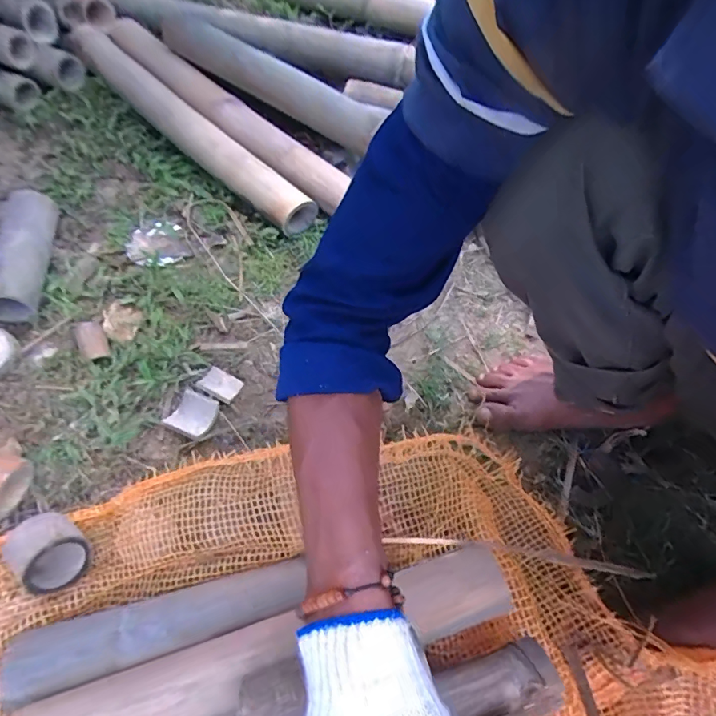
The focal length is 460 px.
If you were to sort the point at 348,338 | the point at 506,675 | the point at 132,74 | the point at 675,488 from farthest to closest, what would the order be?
1. the point at 132,74
2. the point at 675,488
3. the point at 506,675
4. the point at 348,338

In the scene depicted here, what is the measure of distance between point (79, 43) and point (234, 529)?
3.165 feet

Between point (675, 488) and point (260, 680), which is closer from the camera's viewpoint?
point (260, 680)

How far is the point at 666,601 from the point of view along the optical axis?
458 mm

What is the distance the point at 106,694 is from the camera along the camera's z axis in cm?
35.4

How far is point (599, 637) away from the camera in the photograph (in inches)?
16.20

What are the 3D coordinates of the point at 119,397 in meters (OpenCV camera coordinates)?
(-0.294, 0.049, 0.563)

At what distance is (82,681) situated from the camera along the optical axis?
14.81 inches

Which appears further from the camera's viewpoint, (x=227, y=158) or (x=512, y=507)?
(x=227, y=158)

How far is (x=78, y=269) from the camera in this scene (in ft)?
2.20

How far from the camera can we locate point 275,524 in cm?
43.9

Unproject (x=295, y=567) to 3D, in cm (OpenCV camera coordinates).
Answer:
(-5.9, 19.7, 43.0)

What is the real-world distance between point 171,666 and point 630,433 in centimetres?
52.0

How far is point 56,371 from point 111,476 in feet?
0.54

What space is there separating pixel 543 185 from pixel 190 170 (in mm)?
700

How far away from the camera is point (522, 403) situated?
0.55 m

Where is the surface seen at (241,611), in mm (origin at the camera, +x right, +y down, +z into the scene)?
(-102, 223, 401)

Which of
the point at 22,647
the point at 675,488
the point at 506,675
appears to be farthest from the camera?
the point at 675,488

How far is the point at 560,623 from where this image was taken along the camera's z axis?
41.8cm

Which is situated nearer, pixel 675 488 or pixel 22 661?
pixel 22 661

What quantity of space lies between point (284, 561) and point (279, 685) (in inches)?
5.08

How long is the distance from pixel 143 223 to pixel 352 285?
0.57 meters

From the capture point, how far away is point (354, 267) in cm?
28.9
